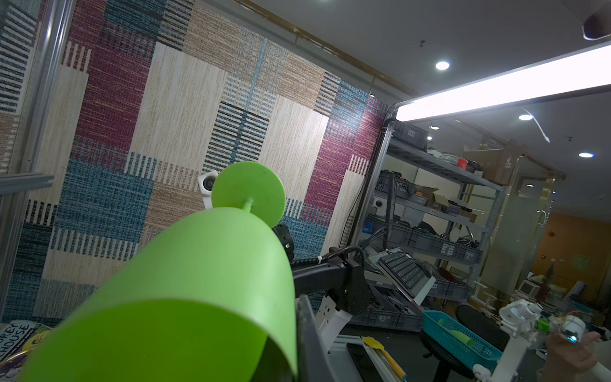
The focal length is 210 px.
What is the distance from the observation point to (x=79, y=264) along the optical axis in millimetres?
631

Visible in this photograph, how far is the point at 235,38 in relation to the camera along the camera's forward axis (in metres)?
0.649

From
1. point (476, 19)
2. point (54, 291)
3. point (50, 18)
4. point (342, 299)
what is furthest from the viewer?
point (476, 19)

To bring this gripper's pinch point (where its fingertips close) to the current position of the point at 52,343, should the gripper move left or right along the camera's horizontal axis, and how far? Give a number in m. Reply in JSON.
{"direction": "left", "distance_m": 0.065}

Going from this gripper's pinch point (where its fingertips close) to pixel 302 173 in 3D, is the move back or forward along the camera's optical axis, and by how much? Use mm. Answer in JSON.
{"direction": "forward", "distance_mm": 676}

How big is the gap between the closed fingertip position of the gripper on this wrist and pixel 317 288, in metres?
0.383

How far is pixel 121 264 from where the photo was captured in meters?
0.660

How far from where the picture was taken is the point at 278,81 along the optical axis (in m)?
0.700

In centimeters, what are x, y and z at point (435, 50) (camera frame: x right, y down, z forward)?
(139.5, -122.9, 208.4)

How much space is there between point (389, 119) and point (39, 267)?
3.915ft

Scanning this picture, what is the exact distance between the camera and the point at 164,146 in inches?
25.31

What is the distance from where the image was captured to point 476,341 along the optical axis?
1.265m

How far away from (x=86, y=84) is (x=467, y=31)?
8.300 feet

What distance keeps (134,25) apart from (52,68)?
227 millimetres

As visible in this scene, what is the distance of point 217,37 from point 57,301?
34.32 inches

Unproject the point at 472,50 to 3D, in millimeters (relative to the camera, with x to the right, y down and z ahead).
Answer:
(1641, -1149, 1950)

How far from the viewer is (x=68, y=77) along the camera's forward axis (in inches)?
22.30

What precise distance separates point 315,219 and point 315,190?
107 mm

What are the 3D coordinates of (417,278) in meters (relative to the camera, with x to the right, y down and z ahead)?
(0.491, 0.343, 0.839)

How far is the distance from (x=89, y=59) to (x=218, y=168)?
422mm

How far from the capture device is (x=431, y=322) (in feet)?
4.290

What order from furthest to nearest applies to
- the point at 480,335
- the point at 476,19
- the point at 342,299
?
the point at 476,19
the point at 480,335
the point at 342,299

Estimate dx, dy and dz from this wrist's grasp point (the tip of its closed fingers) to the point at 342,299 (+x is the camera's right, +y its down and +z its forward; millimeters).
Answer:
(112, 190, 387)

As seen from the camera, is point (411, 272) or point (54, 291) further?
point (411, 272)

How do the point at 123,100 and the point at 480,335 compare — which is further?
the point at 480,335

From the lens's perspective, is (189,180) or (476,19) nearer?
(189,180)

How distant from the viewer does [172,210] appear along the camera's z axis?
67.3cm
